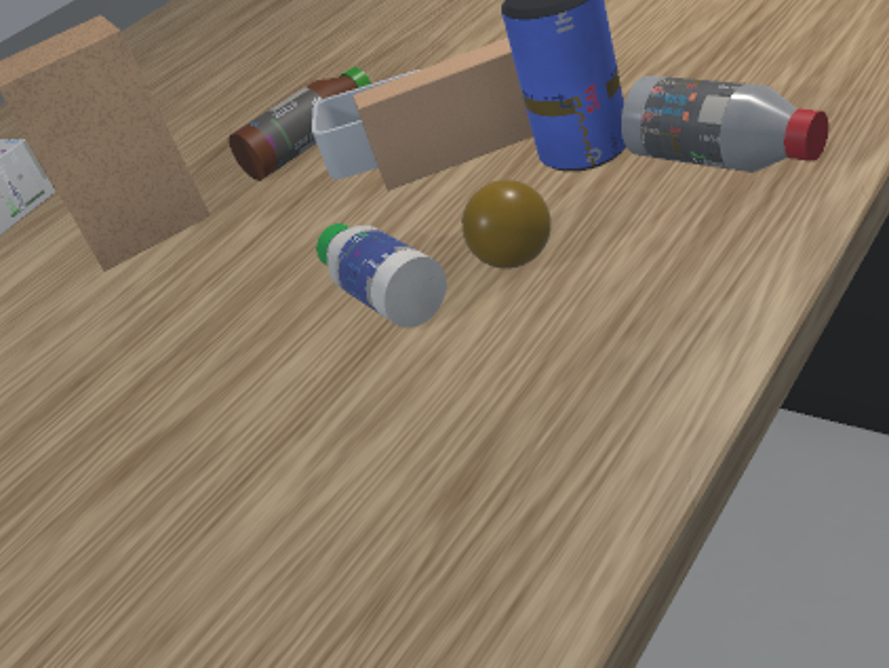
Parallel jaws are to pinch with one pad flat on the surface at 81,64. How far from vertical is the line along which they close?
89 deg.
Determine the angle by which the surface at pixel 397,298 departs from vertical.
1 deg.
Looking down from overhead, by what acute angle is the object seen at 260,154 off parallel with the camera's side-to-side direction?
45 deg.
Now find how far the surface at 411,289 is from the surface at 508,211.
7.3cm.
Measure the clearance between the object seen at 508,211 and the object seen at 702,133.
8.4cm.
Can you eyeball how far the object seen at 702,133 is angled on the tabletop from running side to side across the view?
41 deg.
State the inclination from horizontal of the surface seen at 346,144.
90 deg.
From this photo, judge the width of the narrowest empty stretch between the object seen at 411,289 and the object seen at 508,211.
2.3cm.
